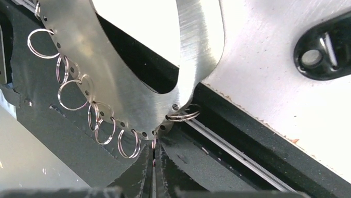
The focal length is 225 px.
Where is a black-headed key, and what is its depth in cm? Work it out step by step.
Position in the image: (336, 45)
Edges: (330, 20), (346, 75)
Size in the image = √((346 − 330)² + (75 − 20)²) = 57 px
True size ≈ 2.1 cm
Depth = focal length × true size ÷ size in the image = 225 × 2.1 ÷ 57 = 8.3 cm
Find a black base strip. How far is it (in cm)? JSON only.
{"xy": [268, 165], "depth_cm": 12.1}
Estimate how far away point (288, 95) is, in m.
0.098
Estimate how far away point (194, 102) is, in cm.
13.0
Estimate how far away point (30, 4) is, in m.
0.175
